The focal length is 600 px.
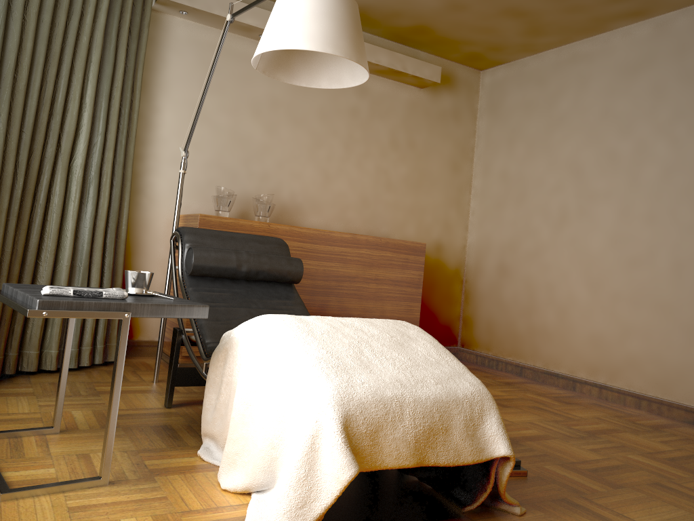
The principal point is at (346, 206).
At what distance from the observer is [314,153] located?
172 inches

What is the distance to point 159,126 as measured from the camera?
150 inches

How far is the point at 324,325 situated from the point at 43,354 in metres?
1.86

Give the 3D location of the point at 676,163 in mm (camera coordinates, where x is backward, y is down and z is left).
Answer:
(-3624, -258, -1996)

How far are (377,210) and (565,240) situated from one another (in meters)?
1.38

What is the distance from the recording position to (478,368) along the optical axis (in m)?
4.60

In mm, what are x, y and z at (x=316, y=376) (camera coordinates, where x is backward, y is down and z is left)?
(-1593, 451, 82)

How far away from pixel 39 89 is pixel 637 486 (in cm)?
299

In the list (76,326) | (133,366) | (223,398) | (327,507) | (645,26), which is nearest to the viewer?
(327,507)

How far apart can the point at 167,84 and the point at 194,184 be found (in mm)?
663

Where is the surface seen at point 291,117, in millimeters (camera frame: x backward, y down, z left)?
(-4279, -639, 395)

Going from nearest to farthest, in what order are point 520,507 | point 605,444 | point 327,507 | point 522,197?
point 327,507
point 520,507
point 605,444
point 522,197

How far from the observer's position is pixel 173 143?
151 inches

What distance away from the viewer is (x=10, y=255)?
106 inches

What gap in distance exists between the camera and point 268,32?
216 centimetres

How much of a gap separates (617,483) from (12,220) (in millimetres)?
2720

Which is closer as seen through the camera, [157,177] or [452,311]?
[157,177]

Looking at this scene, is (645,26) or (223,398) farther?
(645,26)

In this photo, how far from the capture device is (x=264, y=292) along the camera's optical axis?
2850 millimetres

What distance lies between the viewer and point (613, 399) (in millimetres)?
3763

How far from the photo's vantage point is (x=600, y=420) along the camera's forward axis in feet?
10.5

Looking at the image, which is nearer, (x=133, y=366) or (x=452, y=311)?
(x=133, y=366)

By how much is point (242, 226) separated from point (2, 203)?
4.35 feet
